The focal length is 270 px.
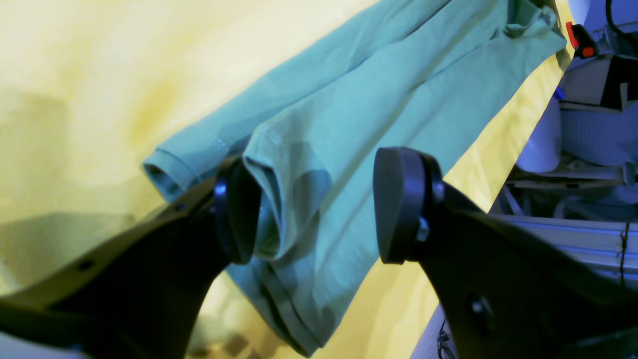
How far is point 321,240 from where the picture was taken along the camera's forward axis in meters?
0.176

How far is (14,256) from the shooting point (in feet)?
0.337

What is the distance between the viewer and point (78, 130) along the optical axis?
0.113 m

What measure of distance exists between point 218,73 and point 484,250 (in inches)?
5.81

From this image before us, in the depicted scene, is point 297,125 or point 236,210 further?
point 297,125

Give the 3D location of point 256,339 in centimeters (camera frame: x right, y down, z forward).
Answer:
(-3.8, 8.9, 15.3)

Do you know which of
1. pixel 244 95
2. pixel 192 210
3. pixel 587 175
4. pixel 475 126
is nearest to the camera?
pixel 192 210

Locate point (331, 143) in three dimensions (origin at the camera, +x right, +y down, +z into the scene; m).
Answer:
(0.004, -0.024, 0.168)

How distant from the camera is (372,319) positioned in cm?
20.5

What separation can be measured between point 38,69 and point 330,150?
137 millimetres

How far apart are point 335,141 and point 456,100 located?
17.9 centimetres

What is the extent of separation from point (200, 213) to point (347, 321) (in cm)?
15.5

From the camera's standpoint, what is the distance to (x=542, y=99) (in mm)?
439

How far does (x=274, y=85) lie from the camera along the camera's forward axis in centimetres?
16.1

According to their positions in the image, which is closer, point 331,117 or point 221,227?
point 221,227

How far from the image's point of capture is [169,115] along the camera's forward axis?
133 mm

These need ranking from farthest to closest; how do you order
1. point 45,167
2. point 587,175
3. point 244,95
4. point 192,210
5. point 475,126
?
point 587,175 → point 475,126 → point 244,95 → point 45,167 → point 192,210

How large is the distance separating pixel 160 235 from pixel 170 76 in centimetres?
10.1

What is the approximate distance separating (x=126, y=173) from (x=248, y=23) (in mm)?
106

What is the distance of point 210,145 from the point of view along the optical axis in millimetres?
134

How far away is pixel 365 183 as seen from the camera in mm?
194

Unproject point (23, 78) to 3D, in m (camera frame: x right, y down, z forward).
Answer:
(-0.119, -0.041, 0.104)

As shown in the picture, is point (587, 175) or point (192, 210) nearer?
point (192, 210)
